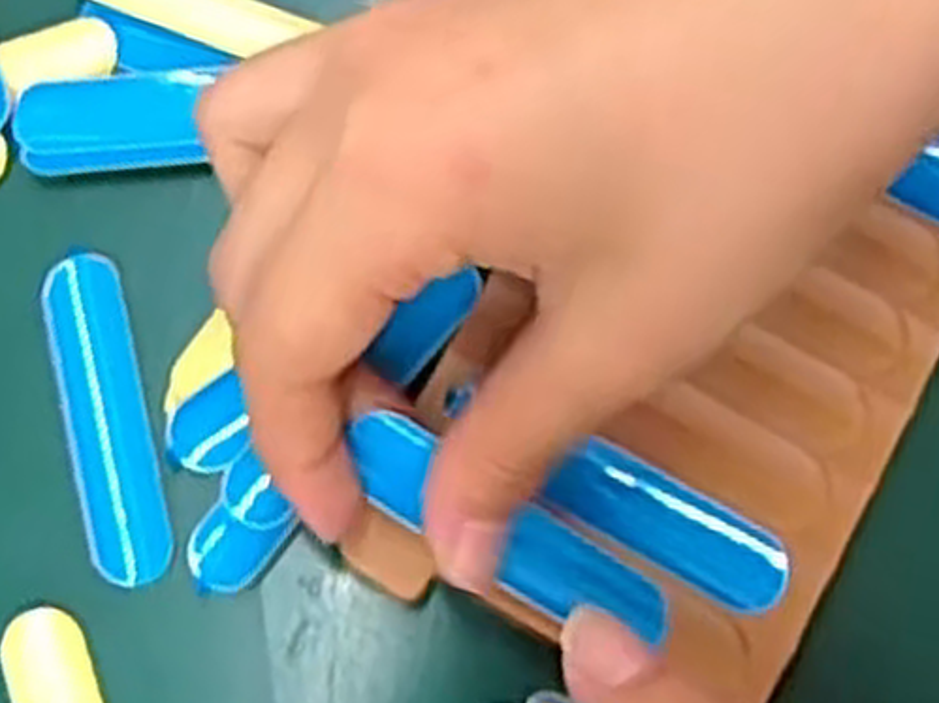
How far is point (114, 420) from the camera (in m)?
0.28
